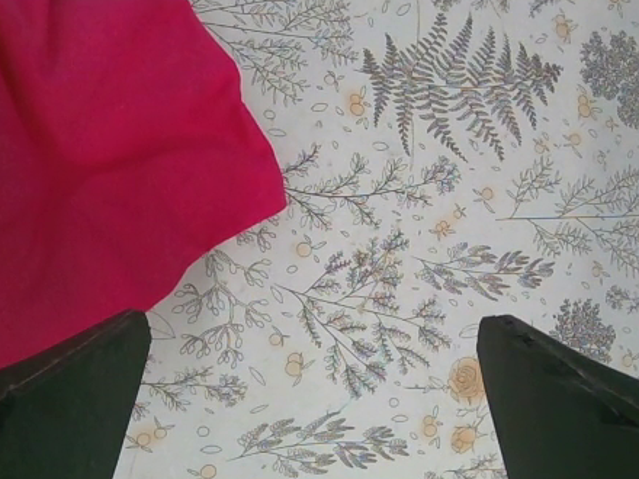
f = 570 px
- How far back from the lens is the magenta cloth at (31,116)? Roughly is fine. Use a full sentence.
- In this image, the depth of the magenta cloth at (31,116) is roughly 24 cm.
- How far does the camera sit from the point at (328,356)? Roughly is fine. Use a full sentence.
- In this image, the depth of the point at (328,356) is roughly 34 cm.
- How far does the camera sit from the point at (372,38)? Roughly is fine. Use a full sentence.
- Relative to the camera, the point at (372,38) sits at a depth of 36 cm.
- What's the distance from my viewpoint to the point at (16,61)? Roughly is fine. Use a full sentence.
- From the viewpoint of this photo, the point at (16,61) is 23 cm away.
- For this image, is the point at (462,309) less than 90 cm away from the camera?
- yes
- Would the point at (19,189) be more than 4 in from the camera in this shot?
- yes
